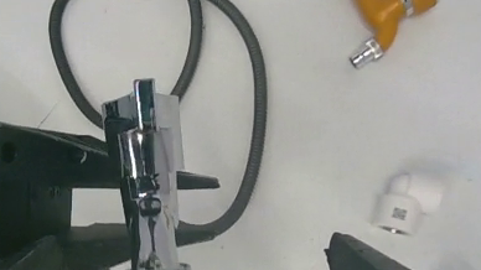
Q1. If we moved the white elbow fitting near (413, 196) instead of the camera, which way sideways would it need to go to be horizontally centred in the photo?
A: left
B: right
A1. A

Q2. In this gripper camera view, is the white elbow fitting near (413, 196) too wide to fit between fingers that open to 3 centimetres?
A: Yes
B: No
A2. A

